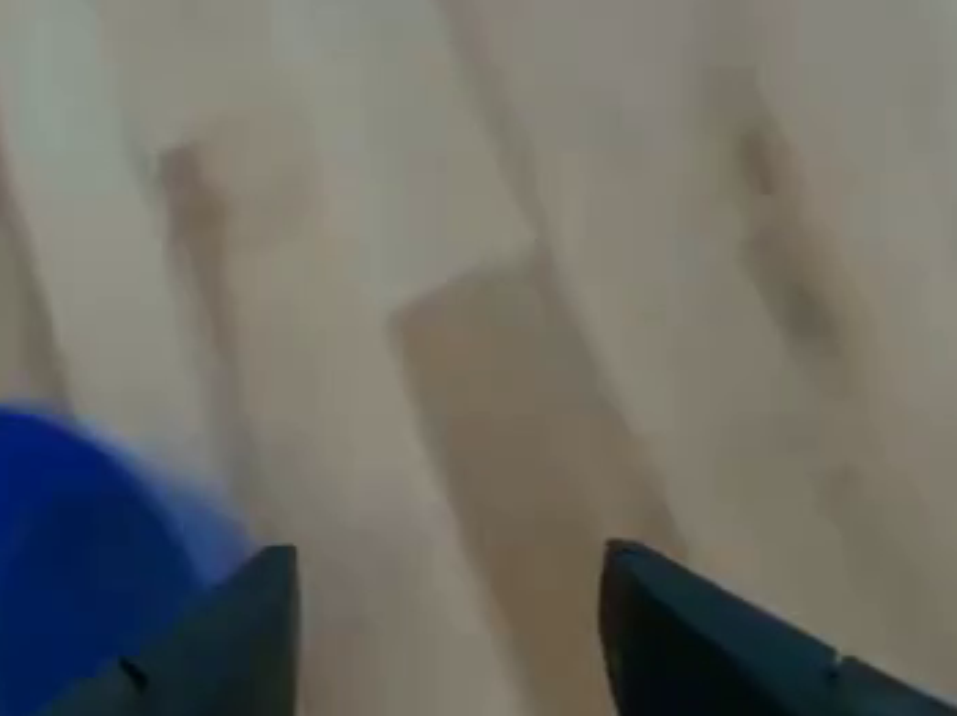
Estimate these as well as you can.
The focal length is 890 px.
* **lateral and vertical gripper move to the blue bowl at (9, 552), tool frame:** Left by 4.2 inches; down by 2.2 inches.
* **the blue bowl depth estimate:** 9.1 inches.
